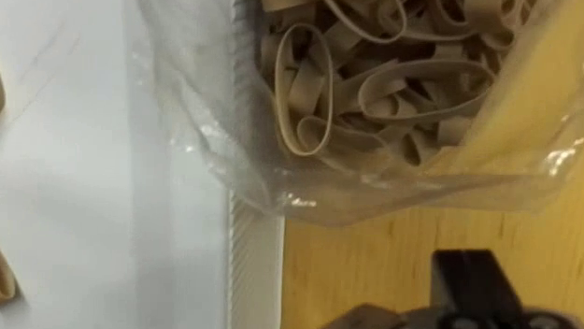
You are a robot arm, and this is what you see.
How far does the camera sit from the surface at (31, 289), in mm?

321 millimetres

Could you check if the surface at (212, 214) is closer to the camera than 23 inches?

Yes

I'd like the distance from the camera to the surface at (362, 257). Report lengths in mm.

462 millimetres

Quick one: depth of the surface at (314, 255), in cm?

46.6 centimetres

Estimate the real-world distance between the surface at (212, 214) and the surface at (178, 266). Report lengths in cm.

3.1 centimetres

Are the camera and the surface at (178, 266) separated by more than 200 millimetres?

Yes

